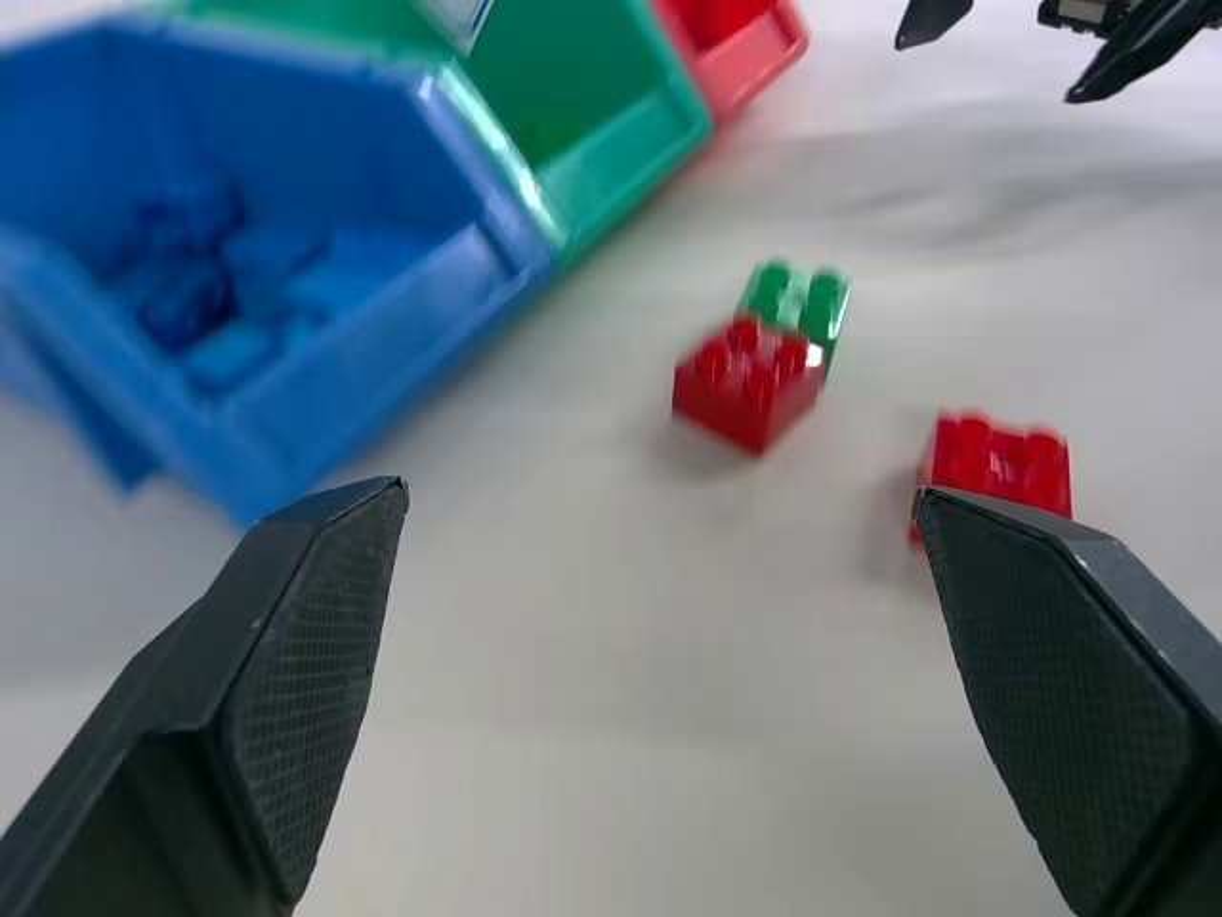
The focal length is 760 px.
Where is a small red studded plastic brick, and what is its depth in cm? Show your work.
Pixel: (753, 377)
Opposite edges: (693, 351), (807, 410)
Size in the image = sqrt((807 - 693)^2 + (410 - 351)^2) = 128 px
True size ≈ 3.8 cm
Depth = focal length * true size / size in the image = 760 * 3.8 / 128 = 22.6 cm
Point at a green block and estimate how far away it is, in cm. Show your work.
Pixel: (791, 300)
Opposite edges: (742, 296), (842, 324)
Size in the image = sqrt((842 - 742)^2 + (324 - 296)^2) = 104 px
True size ≈ 3.3 cm
Depth = focal length * true size / size in the image = 760 * 3.3 / 104 = 24.1 cm
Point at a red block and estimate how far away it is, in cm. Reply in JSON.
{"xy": [974, 453], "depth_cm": 18.6}
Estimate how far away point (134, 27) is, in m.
0.232
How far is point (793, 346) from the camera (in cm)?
21.4
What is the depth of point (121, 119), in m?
0.252
